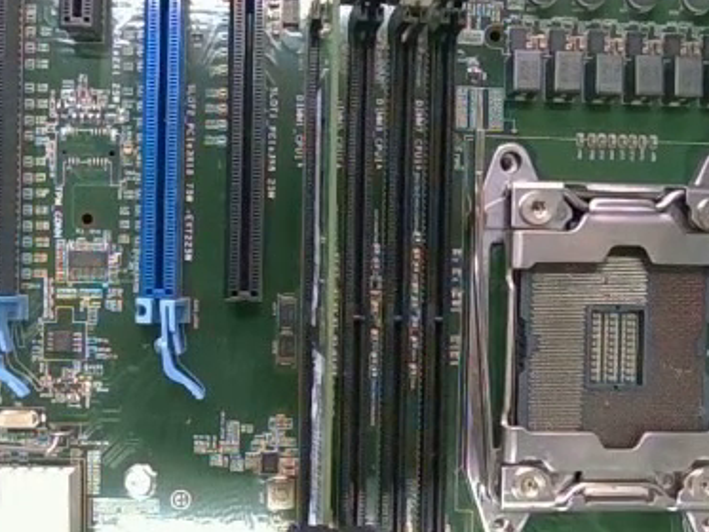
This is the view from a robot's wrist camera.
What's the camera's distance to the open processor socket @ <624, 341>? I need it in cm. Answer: 19.5
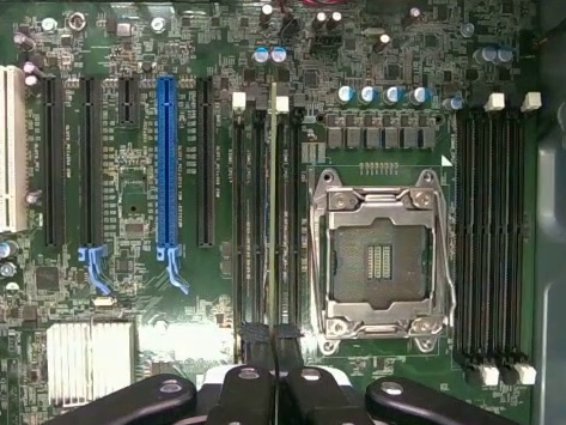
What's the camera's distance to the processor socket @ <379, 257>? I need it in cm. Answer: 26.6
